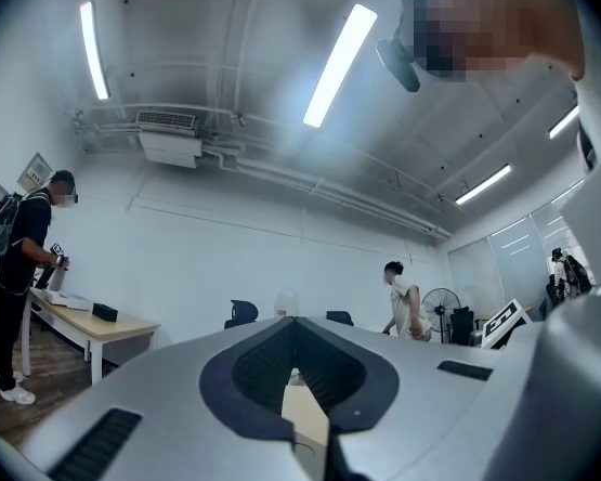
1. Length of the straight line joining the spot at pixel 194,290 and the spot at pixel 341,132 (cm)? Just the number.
313.9
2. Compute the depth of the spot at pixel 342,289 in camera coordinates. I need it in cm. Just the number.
231.5
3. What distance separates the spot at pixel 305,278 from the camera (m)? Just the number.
2.197
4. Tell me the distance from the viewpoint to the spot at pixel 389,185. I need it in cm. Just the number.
273.6
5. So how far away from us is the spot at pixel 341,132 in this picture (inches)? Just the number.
93.0
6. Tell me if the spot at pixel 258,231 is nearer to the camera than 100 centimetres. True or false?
False
